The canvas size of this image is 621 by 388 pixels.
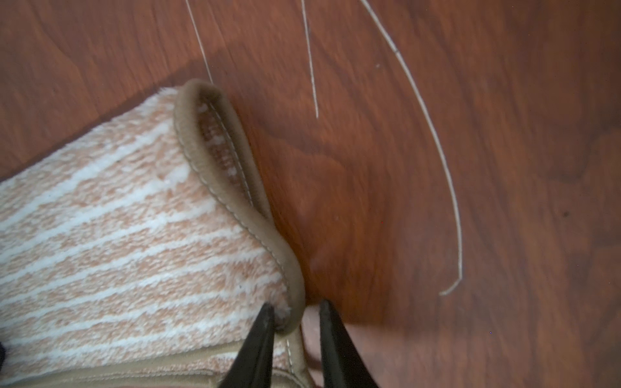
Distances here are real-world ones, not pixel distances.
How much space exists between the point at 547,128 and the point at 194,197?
124 mm

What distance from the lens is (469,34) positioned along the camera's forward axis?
6.9 centimetres

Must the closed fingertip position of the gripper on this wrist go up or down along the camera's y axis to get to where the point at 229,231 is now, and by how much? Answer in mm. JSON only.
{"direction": "up", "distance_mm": 36}

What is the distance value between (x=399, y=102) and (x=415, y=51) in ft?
0.051

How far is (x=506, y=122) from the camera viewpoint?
7.1cm

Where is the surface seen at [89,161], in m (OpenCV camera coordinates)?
(-0.092, -0.012, 0.095)

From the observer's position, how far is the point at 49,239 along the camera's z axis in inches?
4.27

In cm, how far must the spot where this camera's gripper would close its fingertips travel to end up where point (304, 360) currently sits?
2.2

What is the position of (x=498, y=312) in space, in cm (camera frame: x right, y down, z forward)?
(7.5, 4.3, 8.2)

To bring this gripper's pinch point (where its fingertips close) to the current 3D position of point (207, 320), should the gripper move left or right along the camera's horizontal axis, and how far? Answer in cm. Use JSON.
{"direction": "left", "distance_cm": 4.3}

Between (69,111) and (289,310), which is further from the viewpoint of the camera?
(69,111)

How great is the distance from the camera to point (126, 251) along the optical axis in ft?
0.327

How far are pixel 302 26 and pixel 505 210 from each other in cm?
9.5

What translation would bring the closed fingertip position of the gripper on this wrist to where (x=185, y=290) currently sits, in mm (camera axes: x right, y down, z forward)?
(-53, -9, 3)

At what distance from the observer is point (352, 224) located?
0.089m

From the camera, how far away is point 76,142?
99 millimetres

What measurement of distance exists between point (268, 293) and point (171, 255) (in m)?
0.046

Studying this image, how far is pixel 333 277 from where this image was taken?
95 millimetres

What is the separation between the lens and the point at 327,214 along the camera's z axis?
0.091 meters

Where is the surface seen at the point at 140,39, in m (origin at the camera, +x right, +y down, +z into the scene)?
(-0.071, -0.062, 0.096)

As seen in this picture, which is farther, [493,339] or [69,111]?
[69,111]

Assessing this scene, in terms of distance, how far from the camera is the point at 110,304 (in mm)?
109

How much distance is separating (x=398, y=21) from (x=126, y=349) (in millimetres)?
183

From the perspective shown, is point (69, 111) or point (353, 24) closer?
point (353, 24)
